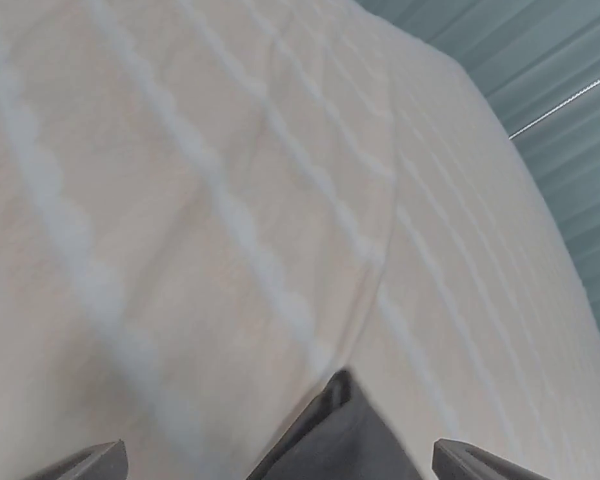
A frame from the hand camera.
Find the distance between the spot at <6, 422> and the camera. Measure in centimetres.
About 7.4 centimetres from the camera.
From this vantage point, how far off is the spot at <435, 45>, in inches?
Depth: 52.5 inches.
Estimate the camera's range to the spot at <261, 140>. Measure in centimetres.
Close to 20.7 centimetres.
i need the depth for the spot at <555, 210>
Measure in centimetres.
Approximately 122.7 centimetres.
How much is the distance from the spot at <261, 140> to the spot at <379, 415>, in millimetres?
About 176 millimetres.
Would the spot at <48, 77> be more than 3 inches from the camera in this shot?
yes
